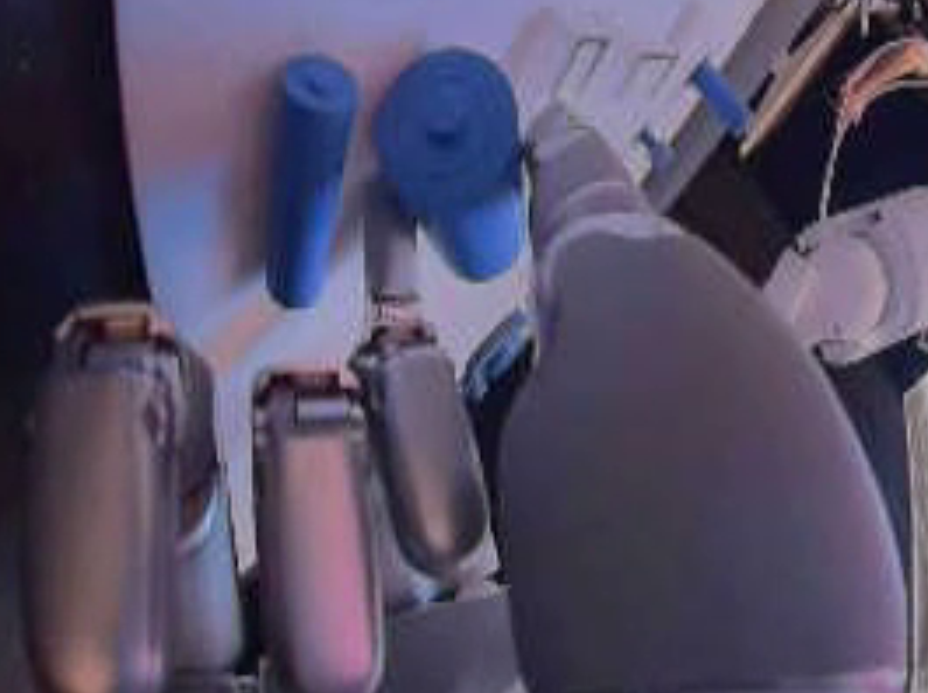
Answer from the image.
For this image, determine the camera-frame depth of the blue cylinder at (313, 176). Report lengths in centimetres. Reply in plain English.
The distance between the lens and the blue cylinder at (313, 176) is 8.2 cm.

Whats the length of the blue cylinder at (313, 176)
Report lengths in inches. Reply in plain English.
End to end, the blue cylinder at (313, 176) spans about 1.9 in.

